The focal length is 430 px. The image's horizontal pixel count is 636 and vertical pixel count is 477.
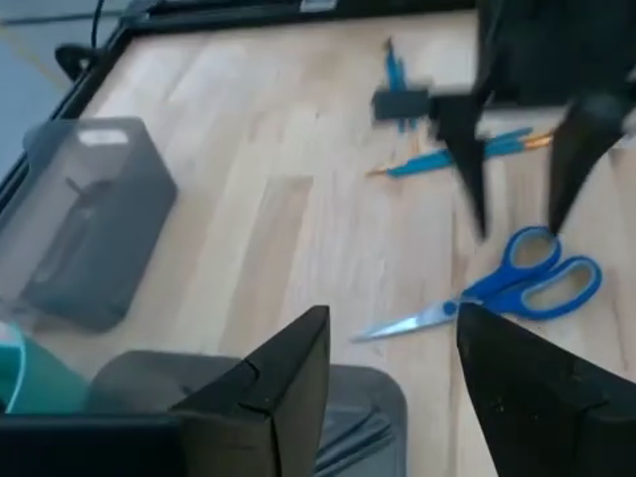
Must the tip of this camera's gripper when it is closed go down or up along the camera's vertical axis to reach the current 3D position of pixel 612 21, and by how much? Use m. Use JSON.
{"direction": "up", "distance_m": 0.109}

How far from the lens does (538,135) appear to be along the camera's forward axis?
0.401 metres

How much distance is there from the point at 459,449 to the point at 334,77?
0.423 m

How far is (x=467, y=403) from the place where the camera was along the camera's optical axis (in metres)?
0.287

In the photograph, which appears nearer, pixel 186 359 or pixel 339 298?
pixel 186 359

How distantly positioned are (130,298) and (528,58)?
364 mm

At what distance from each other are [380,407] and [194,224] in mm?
255

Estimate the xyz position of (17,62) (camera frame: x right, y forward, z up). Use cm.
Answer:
(-172.8, 260.2, 101.5)

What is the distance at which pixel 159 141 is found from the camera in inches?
20.70

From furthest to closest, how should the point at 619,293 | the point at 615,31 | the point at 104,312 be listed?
the point at 104,312
the point at 619,293
the point at 615,31

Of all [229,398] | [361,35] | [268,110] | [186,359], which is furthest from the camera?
[361,35]

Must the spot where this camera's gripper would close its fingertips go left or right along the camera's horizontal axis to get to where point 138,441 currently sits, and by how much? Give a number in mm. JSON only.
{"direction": "left", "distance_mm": 33}

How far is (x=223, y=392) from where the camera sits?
0.208 ft

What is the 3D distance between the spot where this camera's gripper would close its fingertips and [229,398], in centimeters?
5.6

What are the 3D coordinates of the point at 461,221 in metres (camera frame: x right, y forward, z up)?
(0.127, 0.369, 0.015)

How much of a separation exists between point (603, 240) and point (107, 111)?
1.935ft

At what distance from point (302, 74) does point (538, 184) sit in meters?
0.314

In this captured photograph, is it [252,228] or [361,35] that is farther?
[361,35]

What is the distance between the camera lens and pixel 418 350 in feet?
1.037

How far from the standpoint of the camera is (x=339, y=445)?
0.292 metres

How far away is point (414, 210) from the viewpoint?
387 millimetres

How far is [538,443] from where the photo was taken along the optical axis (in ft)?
0.214

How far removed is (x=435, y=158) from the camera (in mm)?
414

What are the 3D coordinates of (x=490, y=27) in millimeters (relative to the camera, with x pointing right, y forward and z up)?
(92, 221, 113)

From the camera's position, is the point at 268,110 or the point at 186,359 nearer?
the point at 186,359

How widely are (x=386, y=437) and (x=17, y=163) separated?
0.509m

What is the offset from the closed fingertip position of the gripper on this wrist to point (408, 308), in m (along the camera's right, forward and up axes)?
(0.054, 0.228, -0.035)
